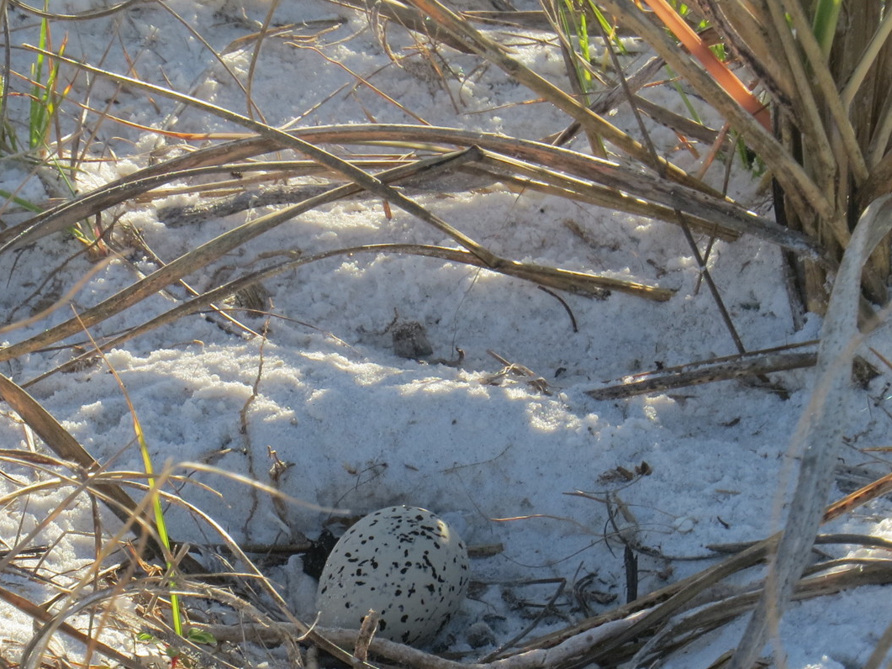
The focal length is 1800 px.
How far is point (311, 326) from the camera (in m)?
0.66
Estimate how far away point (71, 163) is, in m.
0.67
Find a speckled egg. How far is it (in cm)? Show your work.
Position in the image: (395, 574)
Endpoints: (319, 596), (464, 554)
Size in the image = √((464 − 319)² + (596 − 554)²) = 151 px
True size ≈ 4.7 cm
Distance = focal length × true size ÷ size in the image = 1800 × 4.7 ÷ 151 = 56.0 cm
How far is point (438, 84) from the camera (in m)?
0.72
